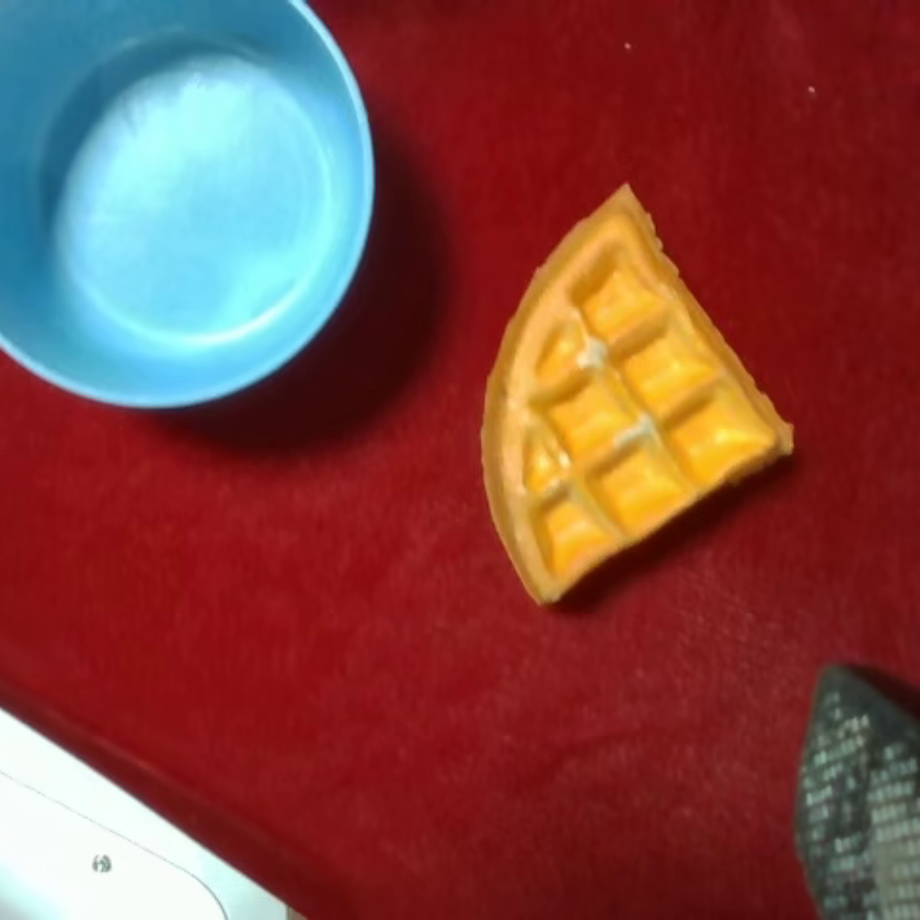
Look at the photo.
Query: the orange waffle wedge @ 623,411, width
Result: My estimate is 7.1 cm.
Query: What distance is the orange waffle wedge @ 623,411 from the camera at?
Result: Close to 31.4 cm.
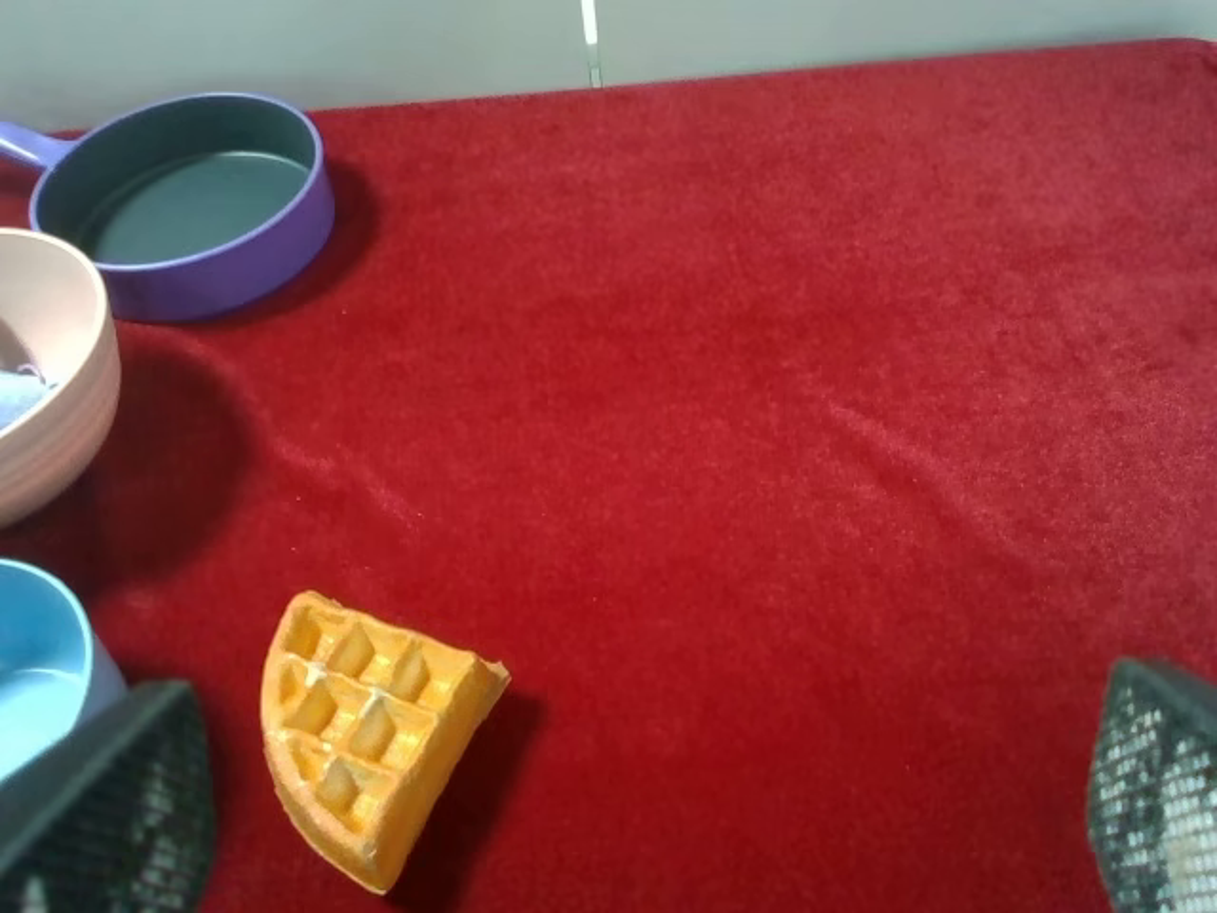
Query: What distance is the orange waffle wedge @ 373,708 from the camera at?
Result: Close to 38.4 cm.
